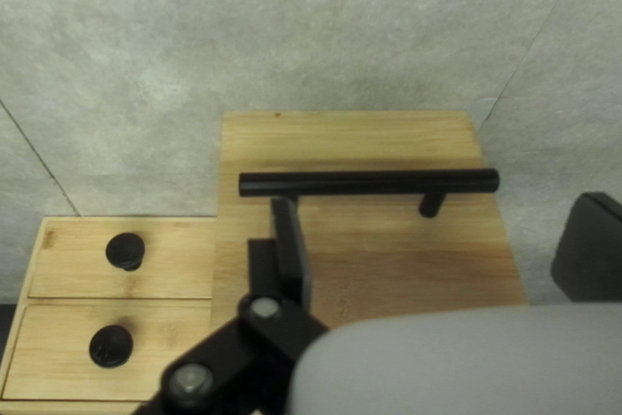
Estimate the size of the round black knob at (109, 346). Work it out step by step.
Physical size ≈ 3.0 cm
Edges: (89, 352), (132, 340)
Size in pixels = √((132 − 89)² + (352 − 340)²) = 45 px
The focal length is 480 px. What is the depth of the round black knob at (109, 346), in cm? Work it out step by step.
Depth = focal length × physical size / size in pixels = 480 × 3.0 / 45 = 32.0 cm
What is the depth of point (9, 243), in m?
0.480
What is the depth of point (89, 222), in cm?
42.6
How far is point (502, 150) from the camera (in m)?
0.342
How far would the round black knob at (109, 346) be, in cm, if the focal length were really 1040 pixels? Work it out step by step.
Depth = focal length × physical size / size in pixels = 1040 × 3.0 / 45 = 69.3 cm
